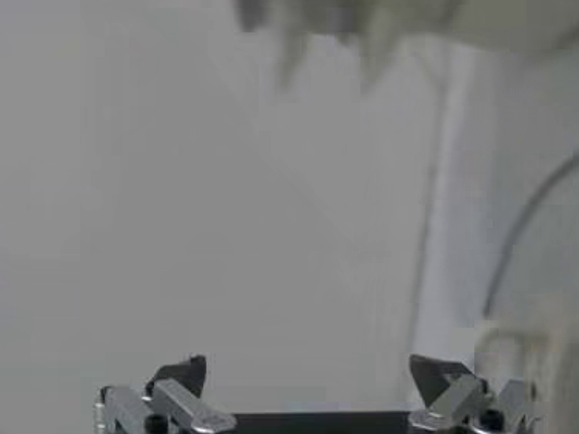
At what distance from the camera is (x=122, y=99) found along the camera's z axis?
623 mm

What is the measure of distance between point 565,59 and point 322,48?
1.104 feet

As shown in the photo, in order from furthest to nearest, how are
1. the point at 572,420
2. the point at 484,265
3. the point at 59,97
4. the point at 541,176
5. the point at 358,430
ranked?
1. the point at 59,97
2. the point at 484,265
3. the point at 541,176
4. the point at 572,420
5. the point at 358,430

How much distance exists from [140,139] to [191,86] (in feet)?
0.295

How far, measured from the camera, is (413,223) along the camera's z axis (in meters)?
0.634

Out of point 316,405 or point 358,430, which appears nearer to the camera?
point 358,430

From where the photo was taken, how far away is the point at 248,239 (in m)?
0.634

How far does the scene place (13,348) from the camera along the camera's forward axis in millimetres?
629

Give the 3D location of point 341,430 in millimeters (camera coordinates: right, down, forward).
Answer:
(17, 70, 161)

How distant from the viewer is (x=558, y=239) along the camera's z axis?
1.035 feet

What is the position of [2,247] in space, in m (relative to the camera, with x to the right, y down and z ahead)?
(-0.361, 0.038, 0.624)

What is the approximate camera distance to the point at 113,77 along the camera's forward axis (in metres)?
0.623

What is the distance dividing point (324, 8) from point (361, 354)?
447mm

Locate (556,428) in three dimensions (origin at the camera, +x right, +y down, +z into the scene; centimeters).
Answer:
(15.8, 12.5, 29.3)

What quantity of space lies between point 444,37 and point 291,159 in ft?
1.049

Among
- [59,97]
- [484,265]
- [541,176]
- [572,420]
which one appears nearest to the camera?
[572,420]

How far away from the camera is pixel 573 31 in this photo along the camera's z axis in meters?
0.304

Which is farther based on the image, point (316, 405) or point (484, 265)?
point (316, 405)

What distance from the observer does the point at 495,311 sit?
1.249ft

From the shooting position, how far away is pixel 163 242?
2.074 feet

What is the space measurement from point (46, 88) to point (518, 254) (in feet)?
1.834

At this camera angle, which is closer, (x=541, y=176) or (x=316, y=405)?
(x=541, y=176)

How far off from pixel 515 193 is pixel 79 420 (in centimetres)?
57.6
